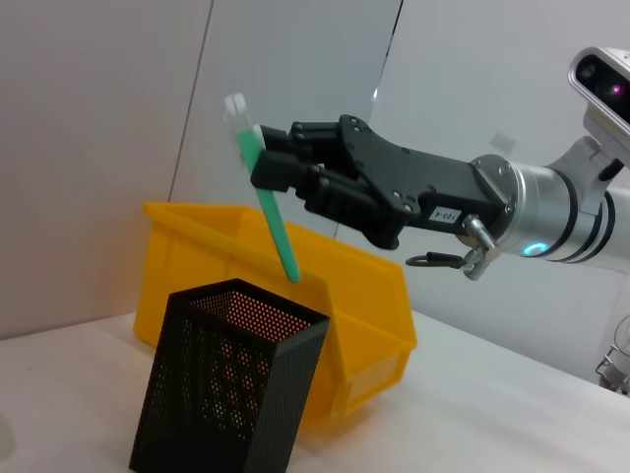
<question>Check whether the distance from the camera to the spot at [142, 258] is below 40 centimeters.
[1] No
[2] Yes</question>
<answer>[1]</answer>
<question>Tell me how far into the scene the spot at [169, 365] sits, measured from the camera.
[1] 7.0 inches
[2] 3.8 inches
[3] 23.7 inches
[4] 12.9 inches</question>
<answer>[4]</answer>
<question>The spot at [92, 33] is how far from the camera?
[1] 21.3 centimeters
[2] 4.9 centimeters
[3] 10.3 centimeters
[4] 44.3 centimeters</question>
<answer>[4]</answer>
